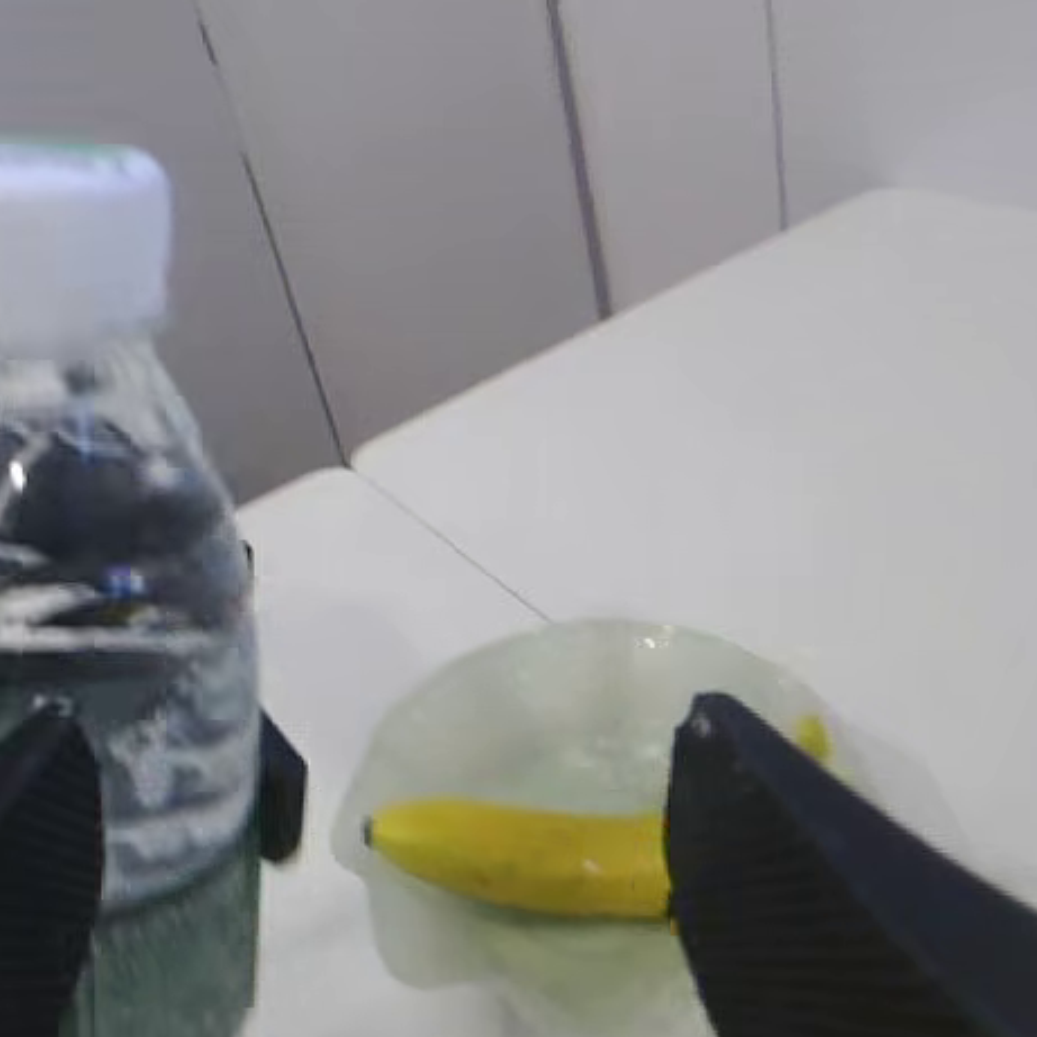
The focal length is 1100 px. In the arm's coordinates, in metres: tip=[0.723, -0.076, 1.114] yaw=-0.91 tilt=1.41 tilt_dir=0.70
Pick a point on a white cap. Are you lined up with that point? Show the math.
White cap: pixel (19, 241)
Where the gripper would land if lowered vertically: below the image
Error right in the image ≈ -0.042 m
Error up in the image ≈ 0.067 m
Image right, in the arm's axes = (cos(yaw), sin(yaw)) = (cos(-0.91), sin(-0.91)) = (0.614, -0.790)
Image up, in the arm's axes = (-sin(yaw), cos(yaw)) = (0.790, 0.614)
Move = error right · image right + error up · image up = -0.042 · (0.614, -0.790) + 0.067 · (0.790, 0.614) = (0.027, 0.074) m
Target = tip + move = (0.723, -0.076) + (0.027, 0.074) = (0.750, -0.002) m
Length of the move = √(0.027² + 0.074²) = 0.079 m
Lined up (within 0.02 m)? 0.079 ≥ 0.02, so no
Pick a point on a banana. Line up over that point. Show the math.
Banana: pixel (509, 855)
Where the gripper would land if lowered vertically: below the image
Error right in the image ≈ -0.005 m
Error up in the image ≈ 0.213 m
Image right, in the arm's axes = (cos(yaw), sin(yaw)) = (cos(-0.91), sin(-0.91)) = (0.614, -0.790)
Image up, in the arm's axes = (-sin(yaw), cos(yaw)) = (0.790, 0.614)
Move = error right · image right + error up · image up = -0.005 · (0.614, -0.790) + 0.213 · (0.790, 0.614) = (0.165, 0.135) m
Target = tip + move = (0.723, -0.076) + (0.165, 0.135) = (0.888, 0.059) m
Length of the move = √(0.165² + 0.135²) = 0.213 m
Lined up before the move (within 0.02 m)? 0.213 ≥ 0.02, so no
